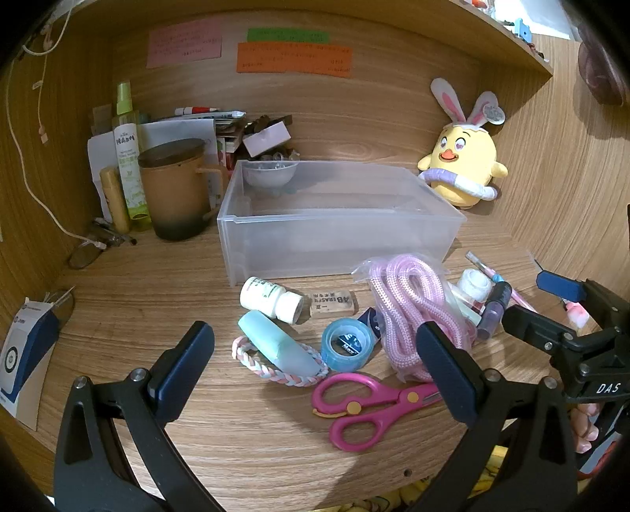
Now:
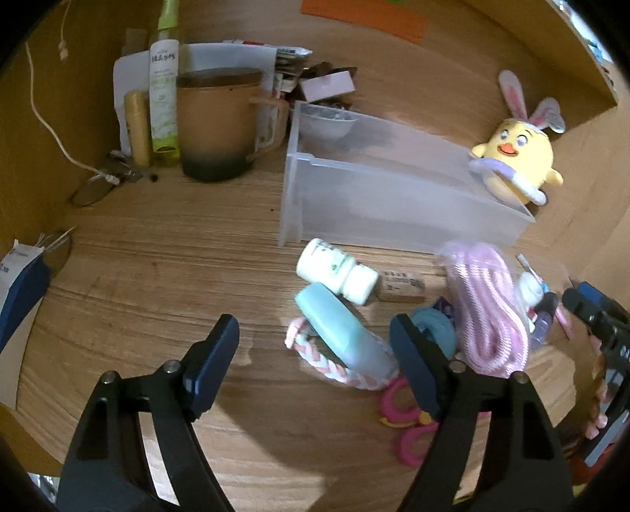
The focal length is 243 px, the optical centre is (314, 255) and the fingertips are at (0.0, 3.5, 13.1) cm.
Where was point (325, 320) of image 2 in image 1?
[260, 337]
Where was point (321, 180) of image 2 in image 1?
[256, 231]
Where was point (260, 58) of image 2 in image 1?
[202, 129]
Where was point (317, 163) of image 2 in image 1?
[242, 221]
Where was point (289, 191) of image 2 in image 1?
[227, 244]
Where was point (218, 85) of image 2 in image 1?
[168, 163]
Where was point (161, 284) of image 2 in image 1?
[147, 324]
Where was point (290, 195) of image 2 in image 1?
[229, 248]
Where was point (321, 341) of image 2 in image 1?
[261, 354]
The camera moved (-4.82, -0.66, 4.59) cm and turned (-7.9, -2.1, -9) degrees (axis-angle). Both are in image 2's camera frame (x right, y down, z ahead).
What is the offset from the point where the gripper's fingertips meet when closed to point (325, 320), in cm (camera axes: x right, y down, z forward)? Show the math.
In image 1: (260, 337)
Lens distortion: too large to triangulate
Depth ≈ 13.5 cm
Right of the camera = (x - centre x) · depth / focal length = (325 - 314) · 13.5 / 243 = 0.6 cm
Down from the camera = (y - centre y) · depth / focal length = (320 - 255) · 13.5 / 243 = 3.6 cm
From the fingertips = (right, down, depth) - fingertips = (0.6, 3.6, 13.5) - (0.0, 3.5, 13.1) = (0.6, 0.1, 0.4) cm
If I closed now, would that point be between the fingertips? yes
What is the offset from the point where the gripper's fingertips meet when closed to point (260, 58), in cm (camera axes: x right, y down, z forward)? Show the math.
In image 1: (202, 129)
Lens distortion: too large to triangulate
Depth ≈ 19.4 cm
Right of the camera ≈ -5.9 cm
Down from the camera ≈ -21.5 cm
From the fingertips = (right, down, depth) - fingertips = (-5.9, -21.5, 19.4) - (0.0, 3.5, 13.1) = (-5.9, -25.0, 6.3) cm
If I closed now, would that point be between the fingertips? no
